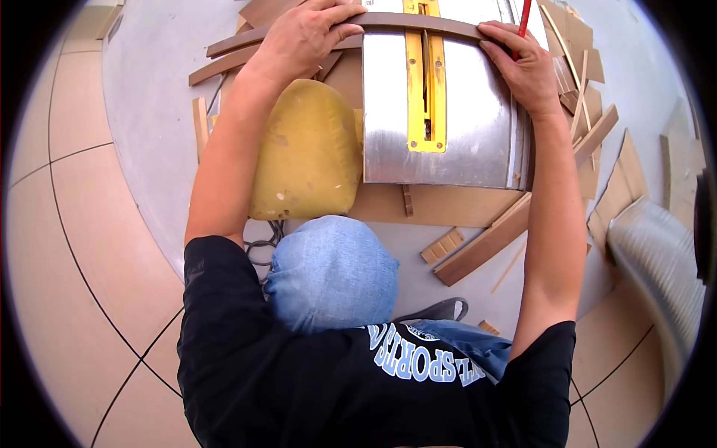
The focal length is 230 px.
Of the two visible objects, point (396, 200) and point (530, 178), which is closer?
point (530, 178)

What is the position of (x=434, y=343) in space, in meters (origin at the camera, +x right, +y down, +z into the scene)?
(0.100, 0.161, 0.276)

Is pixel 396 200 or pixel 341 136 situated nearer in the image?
pixel 341 136

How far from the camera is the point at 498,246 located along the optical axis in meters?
0.595

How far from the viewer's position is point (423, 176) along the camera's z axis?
0.288 meters

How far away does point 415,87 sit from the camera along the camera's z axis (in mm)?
245

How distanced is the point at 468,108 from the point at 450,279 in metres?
0.522

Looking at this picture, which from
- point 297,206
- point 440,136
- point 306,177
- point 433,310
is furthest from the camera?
point 433,310

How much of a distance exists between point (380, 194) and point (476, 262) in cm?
35.2

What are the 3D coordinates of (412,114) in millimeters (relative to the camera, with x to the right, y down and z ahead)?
(64, -139, 260)

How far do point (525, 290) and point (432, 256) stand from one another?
367 millimetres

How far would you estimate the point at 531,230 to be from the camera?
25.3 cm

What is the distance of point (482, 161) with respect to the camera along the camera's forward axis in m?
0.272

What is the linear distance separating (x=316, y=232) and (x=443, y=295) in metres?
0.589

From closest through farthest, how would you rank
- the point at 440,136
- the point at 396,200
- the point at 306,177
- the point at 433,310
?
the point at 440,136 < the point at 306,177 < the point at 396,200 < the point at 433,310

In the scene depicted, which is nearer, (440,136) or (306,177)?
(440,136)

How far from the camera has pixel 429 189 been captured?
0.571m

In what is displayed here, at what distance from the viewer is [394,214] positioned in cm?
58.5

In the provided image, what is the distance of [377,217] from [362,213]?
40 mm

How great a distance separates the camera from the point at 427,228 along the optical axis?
1.993 feet

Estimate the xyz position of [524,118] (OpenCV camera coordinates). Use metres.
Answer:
(0.236, -0.156, 0.245)

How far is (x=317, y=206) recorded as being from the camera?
36.7cm

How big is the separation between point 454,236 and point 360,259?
18.21 inches
